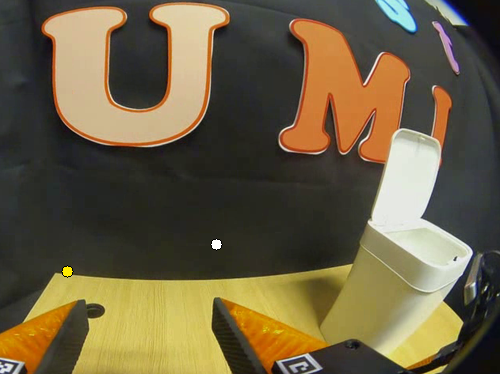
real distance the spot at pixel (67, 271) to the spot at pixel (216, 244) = 0.374 m
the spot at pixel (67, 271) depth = 0.457 m
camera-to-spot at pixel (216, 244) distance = 0.539 m
